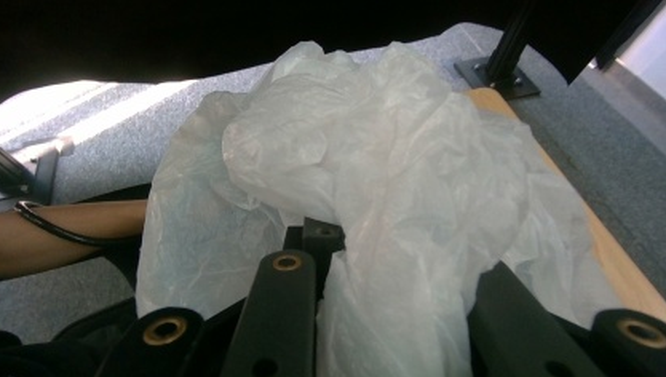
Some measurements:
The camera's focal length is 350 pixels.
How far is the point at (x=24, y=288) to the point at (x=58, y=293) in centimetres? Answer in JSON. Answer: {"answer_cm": 11.9}
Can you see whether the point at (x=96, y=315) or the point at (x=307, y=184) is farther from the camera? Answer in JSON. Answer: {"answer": "point at (x=96, y=315)"}
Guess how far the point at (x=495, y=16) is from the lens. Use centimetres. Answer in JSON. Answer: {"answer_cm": 154.6}
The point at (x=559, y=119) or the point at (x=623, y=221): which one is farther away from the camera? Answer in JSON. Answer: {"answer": "point at (x=559, y=119)"}
